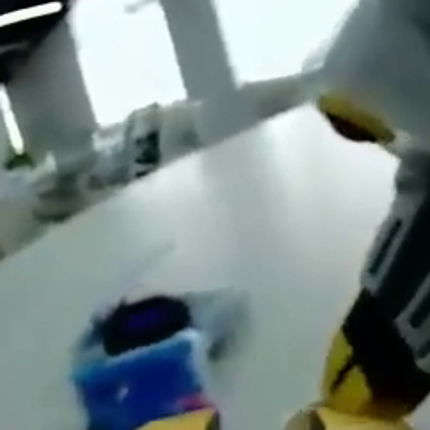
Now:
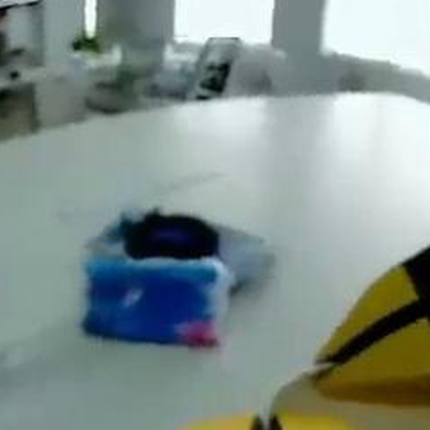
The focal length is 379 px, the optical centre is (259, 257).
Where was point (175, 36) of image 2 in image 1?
[97, 123]
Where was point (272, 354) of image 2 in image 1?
[271, 399]
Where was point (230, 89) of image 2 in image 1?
[164, 156]
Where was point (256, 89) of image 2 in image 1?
[187, 147]
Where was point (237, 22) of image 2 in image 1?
[148, 88]
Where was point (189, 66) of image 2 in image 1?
[119, 147]
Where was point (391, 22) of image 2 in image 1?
[289, 32]
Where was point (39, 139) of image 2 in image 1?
[2, 268]
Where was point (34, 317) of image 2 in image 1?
out of view
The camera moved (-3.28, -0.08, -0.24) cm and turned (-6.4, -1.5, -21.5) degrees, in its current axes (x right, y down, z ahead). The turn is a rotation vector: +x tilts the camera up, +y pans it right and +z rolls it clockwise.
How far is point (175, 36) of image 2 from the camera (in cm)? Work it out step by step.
Match in image 1: (97, 123)
Lens distortion: too large to triangulate
Estimated depth ≈ 390.0 cm
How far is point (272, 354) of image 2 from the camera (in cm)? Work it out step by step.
Match in image 1: (271, 399)
Lens distortion: too large to triangulate
Estimated depth ≈ 32.7 cm
